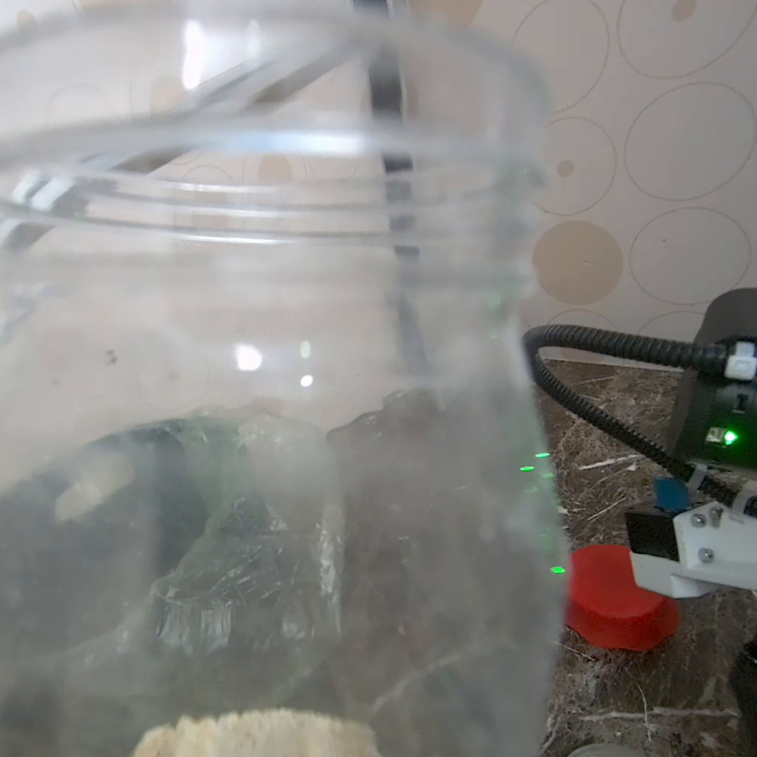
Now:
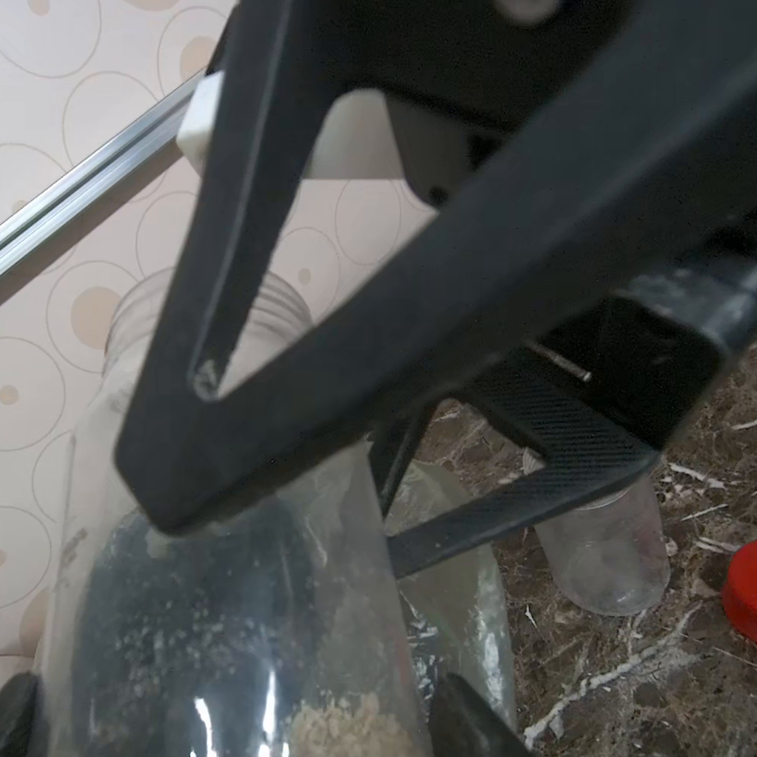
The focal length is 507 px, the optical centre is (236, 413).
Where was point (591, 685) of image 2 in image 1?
[447, 670]
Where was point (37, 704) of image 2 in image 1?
on the gripper
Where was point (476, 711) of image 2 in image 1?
on the gripper
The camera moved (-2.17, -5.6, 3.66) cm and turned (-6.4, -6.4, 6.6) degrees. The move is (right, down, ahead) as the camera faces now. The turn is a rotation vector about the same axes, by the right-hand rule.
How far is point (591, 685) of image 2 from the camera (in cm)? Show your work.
Same point in image 1: (447, 670)
Lens distortion: small, but non-square pixels can throw off triangulation
Depth ~ 35.0 cm
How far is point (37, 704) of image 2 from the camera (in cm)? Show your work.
Same point in image 1: it moves with the camera, so can't triangulate
Depth ~ 8.4 cm
